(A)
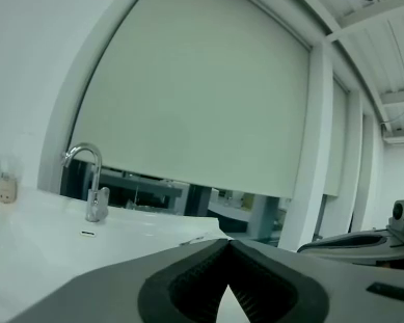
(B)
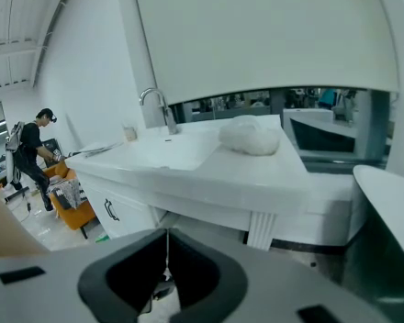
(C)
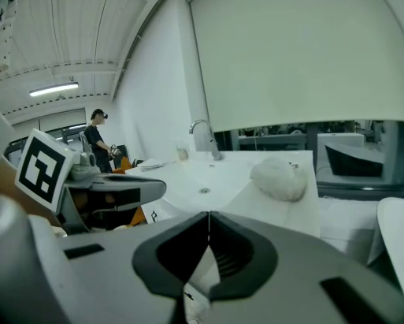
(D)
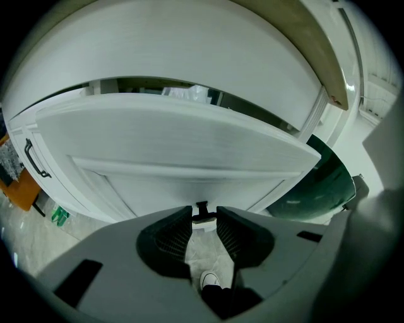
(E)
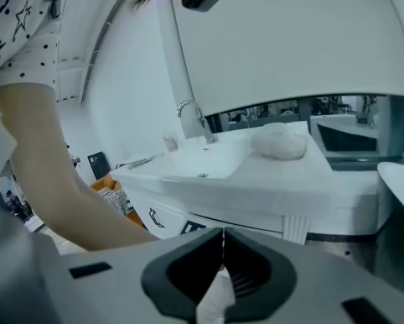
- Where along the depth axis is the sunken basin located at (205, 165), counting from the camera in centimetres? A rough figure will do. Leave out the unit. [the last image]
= 67
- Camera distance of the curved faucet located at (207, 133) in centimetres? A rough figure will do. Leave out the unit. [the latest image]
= 69
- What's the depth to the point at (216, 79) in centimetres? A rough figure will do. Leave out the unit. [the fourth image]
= 7
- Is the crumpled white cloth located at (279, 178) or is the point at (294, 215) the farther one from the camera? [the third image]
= crumpled white cloth located at (279, 178)
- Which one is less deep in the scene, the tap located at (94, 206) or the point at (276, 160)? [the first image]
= tap located at (94, 206)
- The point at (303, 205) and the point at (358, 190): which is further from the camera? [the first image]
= point at (358, 190)
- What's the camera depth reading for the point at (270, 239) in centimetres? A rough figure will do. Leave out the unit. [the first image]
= 149
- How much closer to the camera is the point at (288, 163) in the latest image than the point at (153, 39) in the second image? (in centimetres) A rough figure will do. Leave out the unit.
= 50
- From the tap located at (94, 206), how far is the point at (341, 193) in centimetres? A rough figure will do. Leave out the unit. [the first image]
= 250
